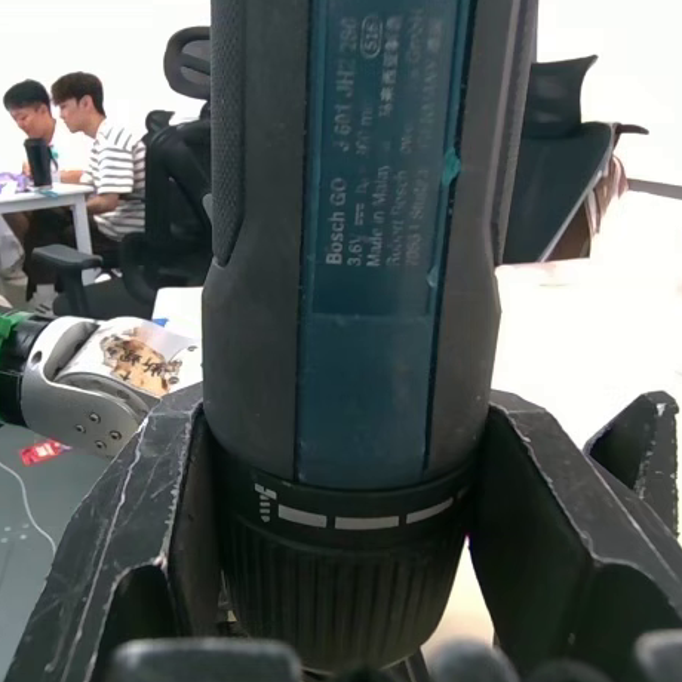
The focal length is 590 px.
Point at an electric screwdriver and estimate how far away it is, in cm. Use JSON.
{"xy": [369, 113], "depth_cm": 5.8}
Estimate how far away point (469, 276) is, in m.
0.064
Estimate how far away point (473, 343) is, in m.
0.067
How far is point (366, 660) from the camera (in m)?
0.082
